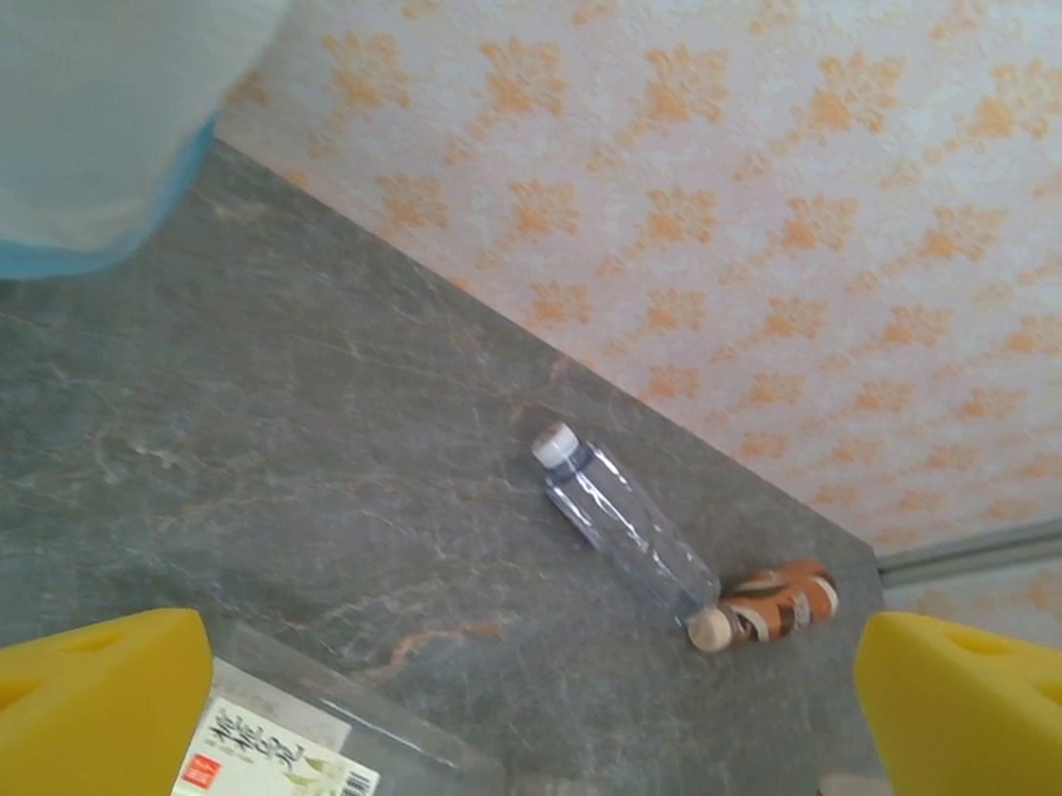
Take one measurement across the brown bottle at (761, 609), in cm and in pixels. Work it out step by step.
True size ≈ 5.2 cm
Edges: (749, 579), (773, 639)
Size in the image = sqrt((773 - 749)^2 + (639 - 579)^2) = 65 px
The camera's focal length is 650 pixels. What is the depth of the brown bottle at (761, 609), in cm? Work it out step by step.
Distance from the camera = focal length * true size / size in the image = 650 * 5.2 / 65 = 52.0 cm
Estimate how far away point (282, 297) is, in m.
0.409
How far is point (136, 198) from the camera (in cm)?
21.4
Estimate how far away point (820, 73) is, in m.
0.365
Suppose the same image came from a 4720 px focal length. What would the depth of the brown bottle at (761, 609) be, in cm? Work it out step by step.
Distance from the camera = focal length * true size / size in the image = 4720 * 5.2 / 65 = 377.6 cm
